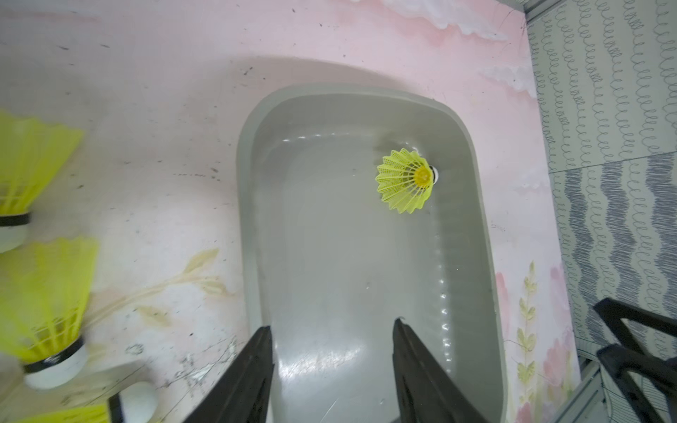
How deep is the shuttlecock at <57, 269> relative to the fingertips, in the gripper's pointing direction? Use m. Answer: About 0.047 metres
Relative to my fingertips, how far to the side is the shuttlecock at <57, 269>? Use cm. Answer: Left 16.3 centimetres
